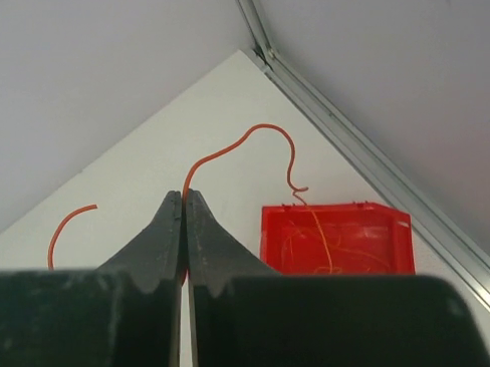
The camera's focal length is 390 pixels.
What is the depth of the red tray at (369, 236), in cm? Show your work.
Real span ~ 18.5 cm
Opposite edges: (261, 240), (410, 237)
Span in the image = sqrt((410 - 261)**2 + (240 - 237)**2) = 149 px
Distance from the camera = focal length * real span / span in the image = 390 * 18.5 / 149 = 48.4 cm
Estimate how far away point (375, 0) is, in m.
0.353
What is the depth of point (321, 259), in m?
0.539
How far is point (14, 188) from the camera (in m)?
0.761
